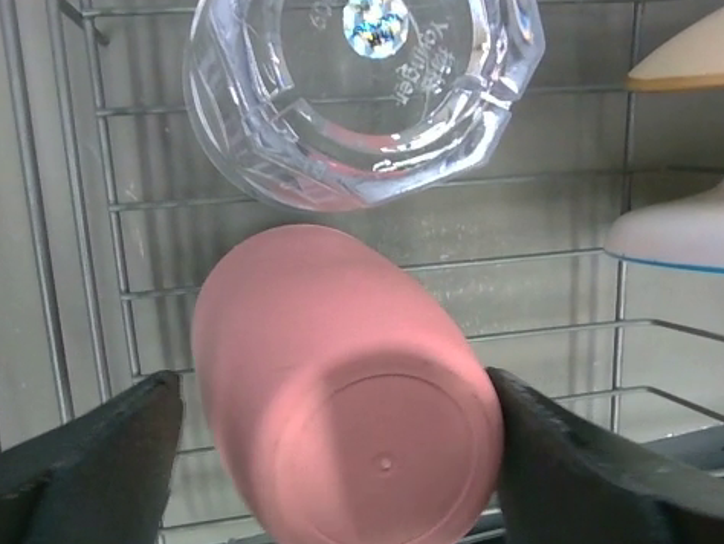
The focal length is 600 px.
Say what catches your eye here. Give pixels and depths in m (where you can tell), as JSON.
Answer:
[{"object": "clear glass tumbler", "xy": [364, 72]}, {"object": "salmon-pink cup", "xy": [350, 422], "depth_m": 0.102}]

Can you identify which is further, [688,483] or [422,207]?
[422,207]

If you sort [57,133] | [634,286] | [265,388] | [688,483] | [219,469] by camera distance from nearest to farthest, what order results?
[688,483] → [265,388] → [57,133] → [219,469] → [634,286]

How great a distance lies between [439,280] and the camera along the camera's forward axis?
0.247 m

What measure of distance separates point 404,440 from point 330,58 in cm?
7.3

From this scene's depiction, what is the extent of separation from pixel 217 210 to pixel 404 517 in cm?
14.6

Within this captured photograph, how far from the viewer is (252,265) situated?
153 mm

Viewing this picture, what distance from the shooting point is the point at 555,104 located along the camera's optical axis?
0.812 feet

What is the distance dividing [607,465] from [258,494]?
57 mm

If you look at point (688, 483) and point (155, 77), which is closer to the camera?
point (688, 483)

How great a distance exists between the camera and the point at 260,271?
0.474 ft

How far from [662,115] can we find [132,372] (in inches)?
9.45

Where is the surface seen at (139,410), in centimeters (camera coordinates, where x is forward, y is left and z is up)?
(11.4, 4.4, -2.7)

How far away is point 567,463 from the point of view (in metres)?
0.093

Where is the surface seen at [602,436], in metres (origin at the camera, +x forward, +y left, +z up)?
(0.100, -0.040, -0.027)

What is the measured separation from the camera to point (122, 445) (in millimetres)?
104

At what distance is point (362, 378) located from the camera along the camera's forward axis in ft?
0.331

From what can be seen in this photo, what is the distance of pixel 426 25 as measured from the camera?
0.120 metres
